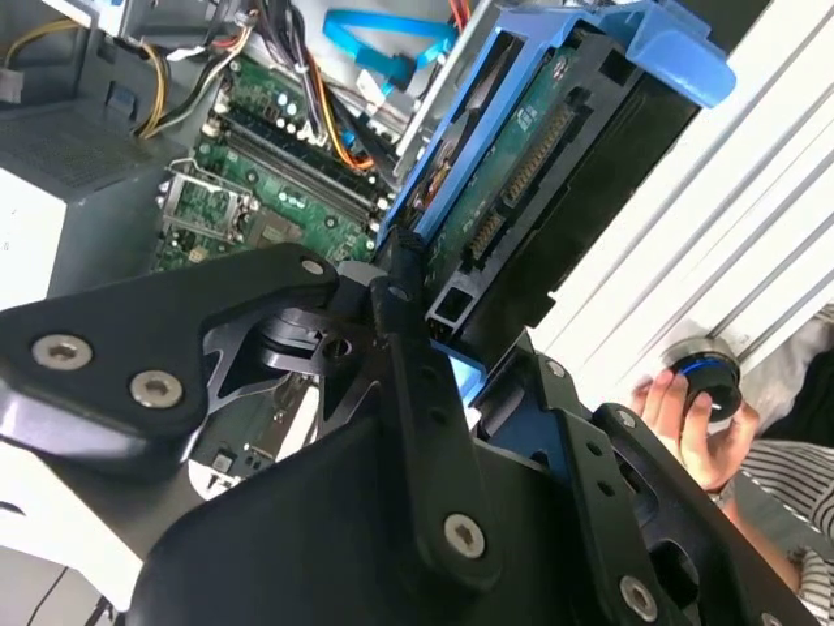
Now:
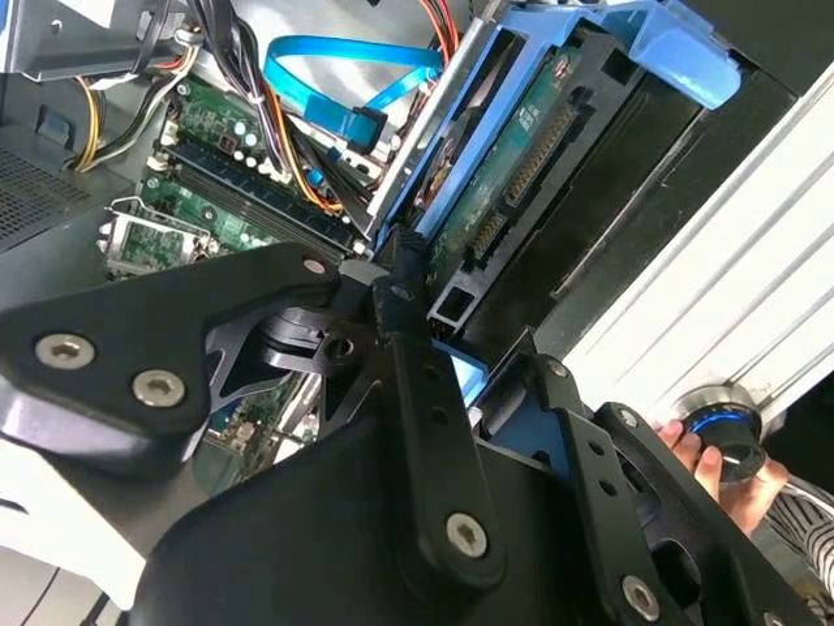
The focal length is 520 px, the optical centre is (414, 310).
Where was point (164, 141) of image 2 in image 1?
[218, 109]
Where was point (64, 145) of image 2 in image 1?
[129, 116]
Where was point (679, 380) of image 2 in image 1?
[666, 333]
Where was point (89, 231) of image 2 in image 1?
[149, 189]
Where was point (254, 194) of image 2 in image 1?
[293, 156]
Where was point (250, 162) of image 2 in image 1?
[291, 128]
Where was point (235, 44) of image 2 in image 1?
[287, 23]
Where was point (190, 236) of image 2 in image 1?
[235, 196]
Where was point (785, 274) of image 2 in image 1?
[757, 234]
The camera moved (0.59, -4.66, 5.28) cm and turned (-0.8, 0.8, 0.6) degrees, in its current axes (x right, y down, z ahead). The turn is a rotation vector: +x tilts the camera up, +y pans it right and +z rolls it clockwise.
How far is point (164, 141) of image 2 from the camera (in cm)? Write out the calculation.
Same point in image 1: (218, 109)
Lens distortion: small
Without the rotation = (218, 109) rotated by (0.8, -0.8, -0.6) degrees = (206, 102)
Shift in x = 206 - 164 = 42 px
Pixels from centre = 206 - 414 = -208 px
Depth = (focal length * move right - pixels from centre * move ahead) / shift = (520 * 0.59 - (-208) * 5.28) / 42 = (306.8 - (-1098.24)) / 42 = 1405.04 / 42 = 33.5 cm
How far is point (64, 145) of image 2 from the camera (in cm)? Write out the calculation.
Same point in image 1: (129, 116)
Lens distortion: small
Without the rotation = (129, 116) rotated by (0.8, -0.8, -0.6) degrees = (116, 109)
Shift in x = 116 - 64 = 52 px
Pixels from centre = 116 - 414 = -298 px
Depth = (focal length * move right - pixels from centre * move ahead) / shift = (520 * 0.59 - (-298) * 5.28) / 52 = (306.8 - (-1573.44)) / 52 = 1880.24 / 52 = 36.2 cm
